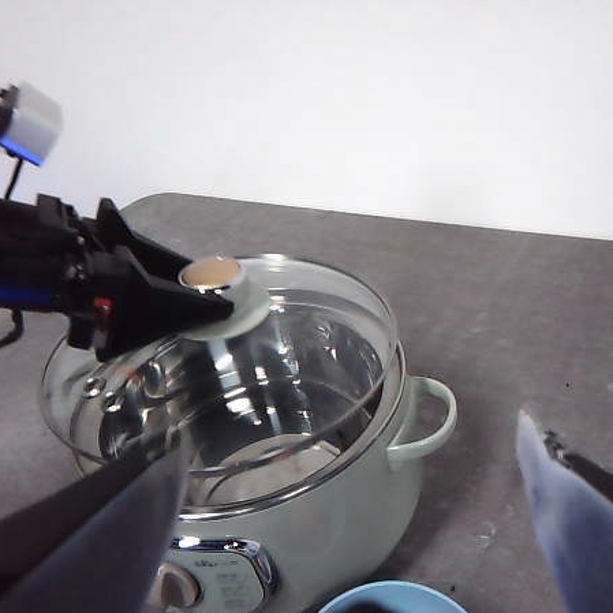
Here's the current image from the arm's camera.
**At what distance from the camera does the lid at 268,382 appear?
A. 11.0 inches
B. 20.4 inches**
B.

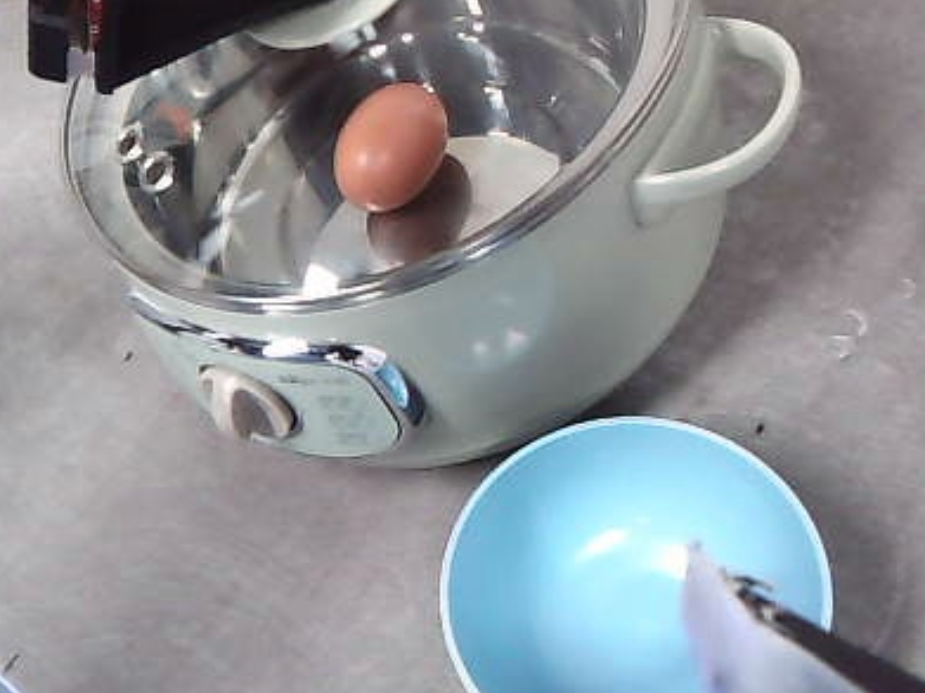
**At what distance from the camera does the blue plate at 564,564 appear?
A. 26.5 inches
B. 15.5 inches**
B.

